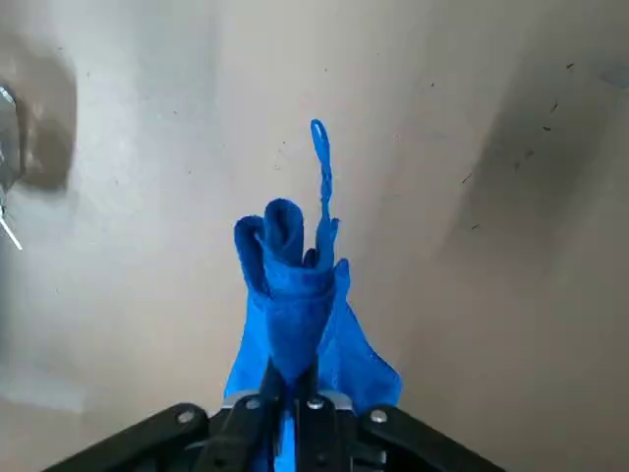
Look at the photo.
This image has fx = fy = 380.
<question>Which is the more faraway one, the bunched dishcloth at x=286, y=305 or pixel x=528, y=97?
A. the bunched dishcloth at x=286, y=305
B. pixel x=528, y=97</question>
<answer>B.</answer>
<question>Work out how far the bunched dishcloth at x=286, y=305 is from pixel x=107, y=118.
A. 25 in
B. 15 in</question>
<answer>B.</answer>
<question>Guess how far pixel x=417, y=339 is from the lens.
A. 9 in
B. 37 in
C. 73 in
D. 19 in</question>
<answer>D.</answer>
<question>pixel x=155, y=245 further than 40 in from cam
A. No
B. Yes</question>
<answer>A.</answer>
